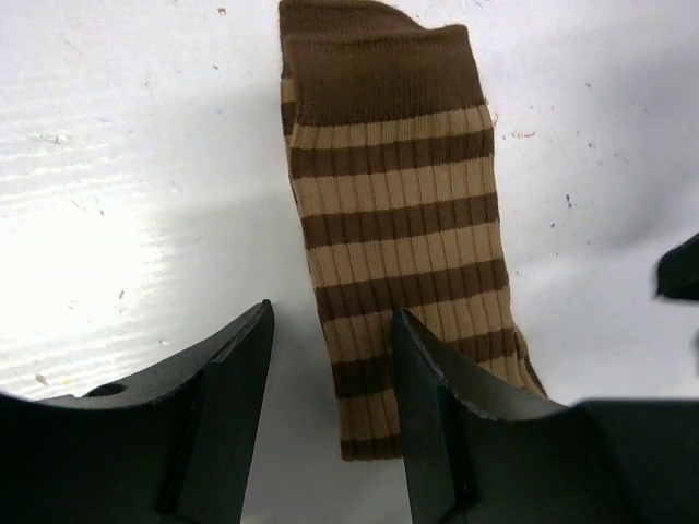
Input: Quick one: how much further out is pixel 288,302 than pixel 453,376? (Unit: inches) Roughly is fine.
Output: Approximately 3 inches
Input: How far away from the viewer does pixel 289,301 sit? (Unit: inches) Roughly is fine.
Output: Approximately 6 inches
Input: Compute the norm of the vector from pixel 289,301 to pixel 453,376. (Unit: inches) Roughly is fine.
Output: Approximately 3 inches
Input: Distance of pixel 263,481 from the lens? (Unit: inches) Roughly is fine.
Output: Approximately 6 inches
